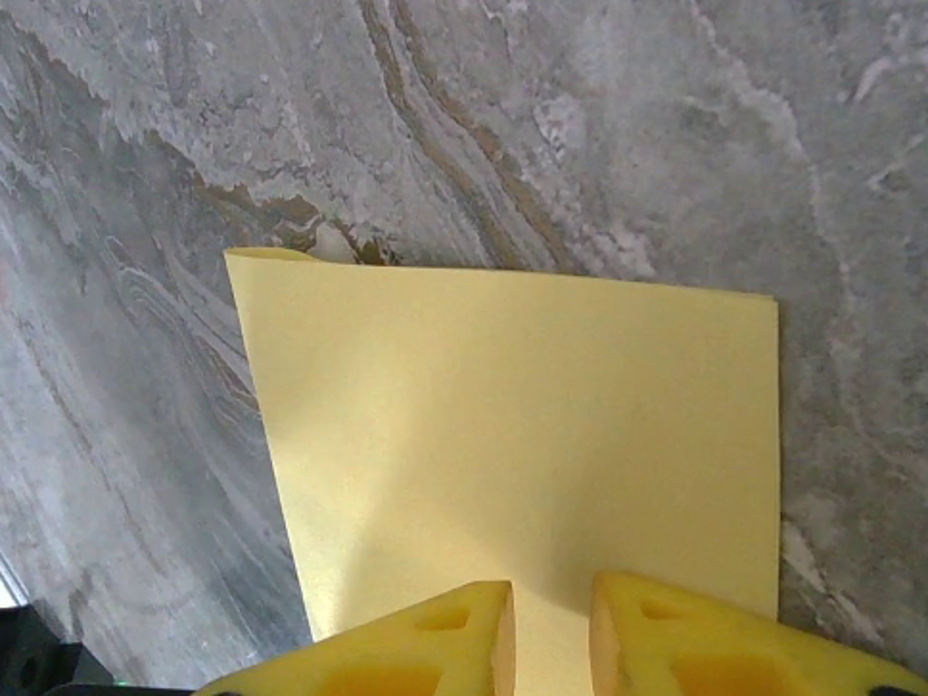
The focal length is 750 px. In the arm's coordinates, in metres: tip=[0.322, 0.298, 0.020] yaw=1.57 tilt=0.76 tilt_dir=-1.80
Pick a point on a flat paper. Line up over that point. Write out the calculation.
Flat paper: at (510, 443)
Going straight down, the gripper lands at: (574, 601)
Error right in the picture ≈ -0.009 m
Error up in the picture ≈ 0.020 m
Picture right, in the arm's axes = (cos(yaw), sin(yaw)) = (cos(1.57), sin(1.57)) = (0.001, 1.000)
Picture up, in the arm's axes = (-sin(yaw), cos(yaw)) = (-1.000, 0.001)
Move = error right · picture right + error up · picture up = -0.009 · (0.001, 1.000) + 0.020 · (-1.000, 0.001) = (-0.020, -0.009) m
Target = tip + move = (0.322, 0.298) + (-0.020, -0.009) = (0.302, 0.289) m
Distance to move = √((-0.020)² + (-0.009)²) = 0.022 m
Lined up before moving (within 0.02 m)? 0.022 ≥ 0.02, so no
